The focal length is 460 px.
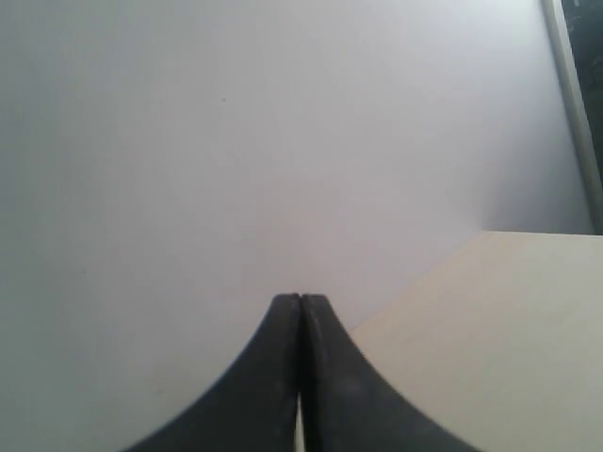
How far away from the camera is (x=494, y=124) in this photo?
3.959 ft

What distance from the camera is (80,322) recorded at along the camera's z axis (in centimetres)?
69.1

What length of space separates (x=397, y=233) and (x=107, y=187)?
0.60 metres

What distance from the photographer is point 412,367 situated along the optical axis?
2.570ft

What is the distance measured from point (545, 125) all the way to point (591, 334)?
79.6cm

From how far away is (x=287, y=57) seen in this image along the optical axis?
866mm

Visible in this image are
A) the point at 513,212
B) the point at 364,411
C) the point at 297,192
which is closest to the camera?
the point at 364,411

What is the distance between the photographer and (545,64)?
4.363 feet

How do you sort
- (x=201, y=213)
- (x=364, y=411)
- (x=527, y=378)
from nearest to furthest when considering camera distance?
(x=364, y=411)
(x=527, y=378)
(x=201, y=213)

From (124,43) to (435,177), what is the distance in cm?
71.9

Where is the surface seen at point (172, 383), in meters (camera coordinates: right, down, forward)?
(-0.207, 0.292, 0.763)

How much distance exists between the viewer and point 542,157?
4.368 feet

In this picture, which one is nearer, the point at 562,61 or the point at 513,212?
the point at 513,212

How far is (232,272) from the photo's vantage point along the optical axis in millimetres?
815

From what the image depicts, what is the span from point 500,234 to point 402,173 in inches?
12.96

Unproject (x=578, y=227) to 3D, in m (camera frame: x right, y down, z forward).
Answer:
(0.862, 0.069, 1.451)

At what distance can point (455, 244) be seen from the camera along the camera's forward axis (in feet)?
3.71

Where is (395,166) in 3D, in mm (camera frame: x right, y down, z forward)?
(210, -85, 1018)

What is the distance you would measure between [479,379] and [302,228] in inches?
15.40

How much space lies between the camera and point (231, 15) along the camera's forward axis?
80.4 centimetres

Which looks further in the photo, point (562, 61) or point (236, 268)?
point (562, 61)

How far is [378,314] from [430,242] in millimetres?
222

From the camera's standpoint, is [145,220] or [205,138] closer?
[145,220]
